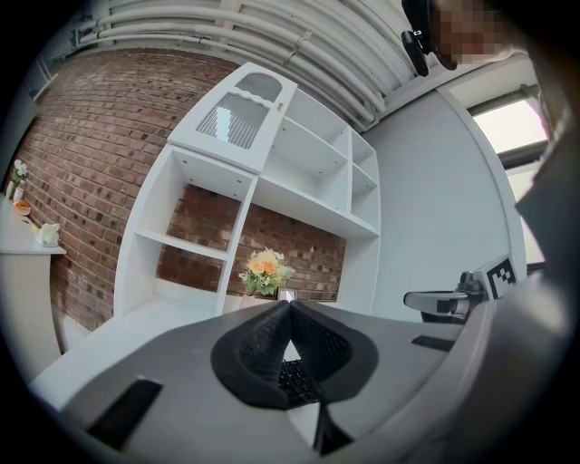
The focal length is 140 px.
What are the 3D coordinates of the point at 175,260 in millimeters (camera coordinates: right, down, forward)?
(-496, 129, 483)

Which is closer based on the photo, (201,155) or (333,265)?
(201,155)

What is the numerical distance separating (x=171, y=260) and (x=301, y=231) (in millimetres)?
673

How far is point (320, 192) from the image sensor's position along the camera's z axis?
2.473 ft

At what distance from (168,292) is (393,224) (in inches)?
42.28

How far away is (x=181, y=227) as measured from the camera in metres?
0.505

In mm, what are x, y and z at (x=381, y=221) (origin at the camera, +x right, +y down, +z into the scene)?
(516, -52, 692)

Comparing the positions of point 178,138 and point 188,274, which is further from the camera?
point 188,274

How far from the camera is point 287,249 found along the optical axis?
2.440 feet

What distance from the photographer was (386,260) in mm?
608

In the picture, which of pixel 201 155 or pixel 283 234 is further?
pixel 283 234

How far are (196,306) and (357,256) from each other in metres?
0.839

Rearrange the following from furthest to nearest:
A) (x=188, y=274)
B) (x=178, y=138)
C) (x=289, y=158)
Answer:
(x=289, y=158) → (x=188, y=274) → (x=178, y=138)

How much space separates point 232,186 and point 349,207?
0.475m

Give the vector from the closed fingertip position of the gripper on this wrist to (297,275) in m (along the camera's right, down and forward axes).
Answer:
(0.036, 0.206, 0.649)

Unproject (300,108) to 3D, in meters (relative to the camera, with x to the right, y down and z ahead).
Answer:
(0.057, -0.677, 0.604)

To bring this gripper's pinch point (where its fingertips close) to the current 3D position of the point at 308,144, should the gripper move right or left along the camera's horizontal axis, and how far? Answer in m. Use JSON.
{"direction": "right", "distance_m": 0.078}

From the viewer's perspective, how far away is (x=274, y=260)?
0.405 meters

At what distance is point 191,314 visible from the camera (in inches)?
15.72

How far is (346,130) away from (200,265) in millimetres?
1060

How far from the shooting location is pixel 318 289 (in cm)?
82.1

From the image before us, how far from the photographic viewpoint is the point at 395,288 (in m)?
0.523

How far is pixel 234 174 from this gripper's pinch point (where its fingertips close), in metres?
0.374

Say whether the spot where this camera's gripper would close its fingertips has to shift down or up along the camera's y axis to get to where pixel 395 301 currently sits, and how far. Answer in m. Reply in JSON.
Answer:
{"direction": "down", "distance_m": 0.276}

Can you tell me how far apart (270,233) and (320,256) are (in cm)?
36.1

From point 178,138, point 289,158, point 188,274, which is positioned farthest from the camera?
point 289,158

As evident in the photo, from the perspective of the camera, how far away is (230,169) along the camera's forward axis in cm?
34.4
